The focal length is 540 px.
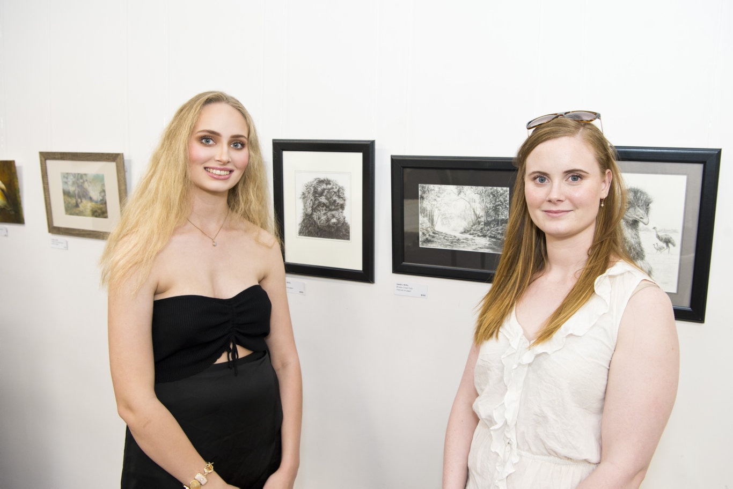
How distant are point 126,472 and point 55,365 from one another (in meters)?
2.40

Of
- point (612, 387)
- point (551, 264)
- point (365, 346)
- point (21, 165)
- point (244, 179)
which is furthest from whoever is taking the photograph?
point (21, 165)

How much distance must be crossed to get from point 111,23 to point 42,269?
182 centimetres

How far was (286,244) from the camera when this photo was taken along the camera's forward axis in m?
2.89

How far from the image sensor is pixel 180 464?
1805mm

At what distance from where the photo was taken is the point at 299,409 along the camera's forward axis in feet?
7.28

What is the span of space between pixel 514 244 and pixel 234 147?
108cm

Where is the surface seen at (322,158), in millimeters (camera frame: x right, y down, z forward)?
(-218, -427, 2668)

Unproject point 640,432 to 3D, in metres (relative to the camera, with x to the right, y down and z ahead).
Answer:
(0.69, 0.48, 1.35)

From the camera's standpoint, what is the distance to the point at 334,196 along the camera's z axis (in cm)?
268

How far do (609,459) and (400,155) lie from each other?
1.52m

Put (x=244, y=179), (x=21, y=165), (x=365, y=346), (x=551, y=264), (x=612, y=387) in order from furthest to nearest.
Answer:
(x=21, y=165), (x=365, y=346), (x=244, y=179), (x=551, y=264), (x=612, y=387)

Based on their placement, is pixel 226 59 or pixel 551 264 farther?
pixel 226 59

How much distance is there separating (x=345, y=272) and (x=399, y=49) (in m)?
1.10

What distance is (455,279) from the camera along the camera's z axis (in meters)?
2.45

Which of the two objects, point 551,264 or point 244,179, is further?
point 244,179

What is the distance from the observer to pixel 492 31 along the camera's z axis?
2242 millimetres

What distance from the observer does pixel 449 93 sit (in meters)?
2.36

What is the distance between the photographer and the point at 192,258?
1895 mm

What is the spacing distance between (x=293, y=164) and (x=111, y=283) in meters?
1.23

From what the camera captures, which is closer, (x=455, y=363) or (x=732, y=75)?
(x=732, y=75)

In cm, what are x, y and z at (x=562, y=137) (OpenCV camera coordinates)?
(56, -31, 154)

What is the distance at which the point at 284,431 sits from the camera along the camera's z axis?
2158 millimetres
